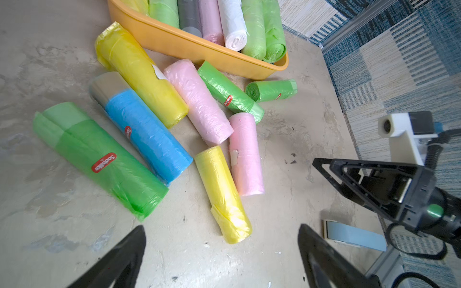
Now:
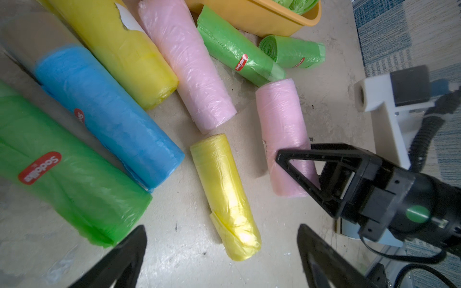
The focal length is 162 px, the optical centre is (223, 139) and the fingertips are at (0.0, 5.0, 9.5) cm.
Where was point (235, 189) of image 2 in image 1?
[229, 185]
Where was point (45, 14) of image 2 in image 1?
[114, 73]
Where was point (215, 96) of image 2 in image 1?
[218, 122]
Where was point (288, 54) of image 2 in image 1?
[268, 93]
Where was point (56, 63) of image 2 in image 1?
[119, 99]
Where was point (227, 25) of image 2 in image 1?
[219, 73]
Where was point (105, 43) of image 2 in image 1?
[145, 87]
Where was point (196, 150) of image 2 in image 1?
[199, 157]
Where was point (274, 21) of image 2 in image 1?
[254, 68]
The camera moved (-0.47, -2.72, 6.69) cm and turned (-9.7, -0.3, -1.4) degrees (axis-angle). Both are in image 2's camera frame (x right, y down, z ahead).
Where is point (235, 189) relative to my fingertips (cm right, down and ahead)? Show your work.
In image 1: (229, 185)
Lens distortion: small
With the camera's turn undone = (229, 185) rotated by (9.7, 0.3, 1.4) degrees = (229, 157)
Parallax in y = 157 - 189 = -32 px
Pixels from centre = 157 - 139 = 18 px
Depth = (focal length * move down - pixels from centre * move ahead) / parallax = (162 * (-2.72) - 18 * 6.69) / (-32) = (-440.64 - 120.42) / (-32) = -561.06 / (-32) = 17.5 cm
Right of the camera ~ 1.4 cm
Down from the camera ~ 5.0 cm
Offset = (right, down, depth) - fingertips = (1.4, 5.0, 17.5) - (0.0, 5.0, 9.5) = (1.4, 0.0, 8.0) cm
Would the fingertips close on that exact spot? no
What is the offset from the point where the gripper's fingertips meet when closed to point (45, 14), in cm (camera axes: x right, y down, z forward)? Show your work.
In image 1: (114, 73)
Lens distortion: small
With the camera's turn undone = (114, 73) rotated by (9.7, 0.3, 1.4) degrees = (107, 36)
Parallax in x = 107 - 45 = 62 px
Pixels from centre = 107 - 223 = -116 px
Depth = (focal length * move right - pixels from centre * move ahead) / parallax = (162 * (-0.47) - (-116) * 6.69) / 62 = (-76.14 - (-776.04)) / 62 = 699.9 / 62 = 11.3 cm
Right of the camera ~ -12.5 cm
Down from the camera ~ -8.3 cm
Offset = (right, down, depth) - fingertips = (-12.5, -8.3, 11.3) - (0.0, 5.0, 9.5) = (-12.5, -13.3, 1.8) cm
Would the fingertips close on that exact spot? no
